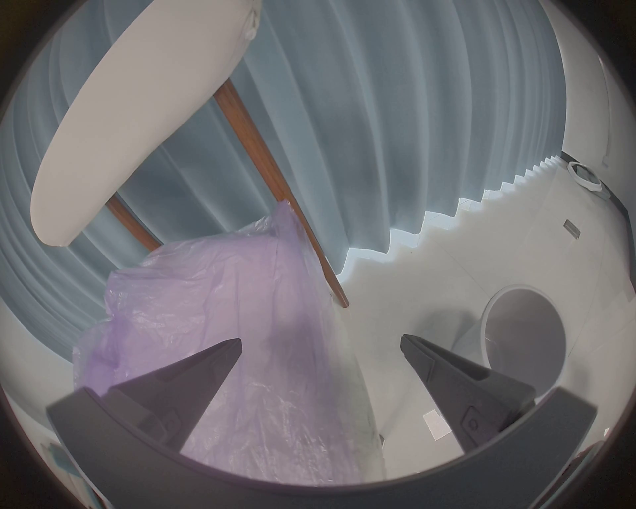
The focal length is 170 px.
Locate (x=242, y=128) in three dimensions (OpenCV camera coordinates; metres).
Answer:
(-0.091, -0.154, 0.169)

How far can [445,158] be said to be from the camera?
0.47m

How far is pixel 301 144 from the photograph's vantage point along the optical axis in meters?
0.34

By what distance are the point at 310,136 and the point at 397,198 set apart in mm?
367

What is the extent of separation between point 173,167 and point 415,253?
78.9 centimetres

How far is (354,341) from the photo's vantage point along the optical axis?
0.49 meters

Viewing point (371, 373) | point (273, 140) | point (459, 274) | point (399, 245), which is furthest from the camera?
point (399, 245)

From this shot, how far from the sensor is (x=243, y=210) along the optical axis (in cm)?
39.8

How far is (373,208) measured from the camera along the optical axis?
498 millimetres

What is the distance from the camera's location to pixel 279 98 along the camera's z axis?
254 millimetres

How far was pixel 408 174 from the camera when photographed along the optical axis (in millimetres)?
468

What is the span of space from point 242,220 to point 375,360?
1.719 ft

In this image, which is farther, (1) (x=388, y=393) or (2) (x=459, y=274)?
(2) (x=459, y=274)

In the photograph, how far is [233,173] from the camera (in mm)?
363

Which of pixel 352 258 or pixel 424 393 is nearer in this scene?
pixel 424 393

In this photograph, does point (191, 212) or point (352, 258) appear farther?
point (352, 258)

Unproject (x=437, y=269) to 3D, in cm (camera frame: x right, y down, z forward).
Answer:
(43.1, 5.2, 54.0)

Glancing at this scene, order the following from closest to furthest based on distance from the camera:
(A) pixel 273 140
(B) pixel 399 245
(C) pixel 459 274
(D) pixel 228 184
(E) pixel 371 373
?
1. (A) pixel 273 140
2. (D) pixel 228 184
3. (E) pixel 371 373
4. (C) pixel 459 274
5. (B) pixel 399 245

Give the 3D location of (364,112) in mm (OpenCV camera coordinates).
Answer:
(101, -306, 297)

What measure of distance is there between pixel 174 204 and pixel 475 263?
3.111 feet

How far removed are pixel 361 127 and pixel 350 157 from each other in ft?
0.28

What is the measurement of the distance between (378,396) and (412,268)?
1.419 feet

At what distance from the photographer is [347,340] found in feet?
1.64
